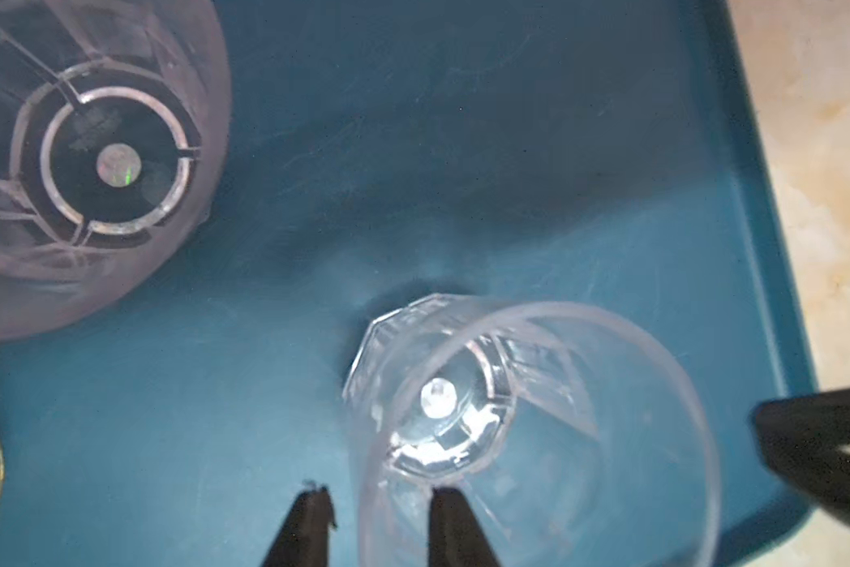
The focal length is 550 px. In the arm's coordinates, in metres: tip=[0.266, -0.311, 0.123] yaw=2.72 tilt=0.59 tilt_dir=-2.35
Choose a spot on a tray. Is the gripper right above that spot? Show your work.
Tray: at (473, 66)
Going straight down, the gripper lands at: (309, 383)
Gap right in the image: about 0.063 m
Gap up in the image: about 0.113 m
Image right, in the arm's axes = (cos(yaw), sin(yaw)) = (cos(2.72), sin(2.72)) = (-0.912, 0.409)
Image up, in the arm's axes = (-sin(yaw), cos(yaw)) = (-0.409, -0.912)
Move = gap right * image right + gap up * image up = 0.063 * (-0.912, 0.409) + 0.113 * (-0.409, -0.912) = (-0.104, -0.077) m
Goal = tip + move = (0.266, -0.311) + (-0.104, -0.077) = (0.162, -0.388) m
Distance to move = sqrt((-0.104)^2 + (-0.077)^2) = 0.129 m
Lined up (within 0.02 m)? 0.129 >= 0.02, so no
